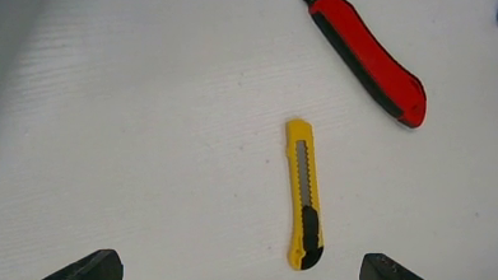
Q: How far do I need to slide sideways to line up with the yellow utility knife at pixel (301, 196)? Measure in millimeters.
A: Right 40 mm.
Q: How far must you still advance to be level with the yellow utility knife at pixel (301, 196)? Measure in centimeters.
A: 19.2 cm.
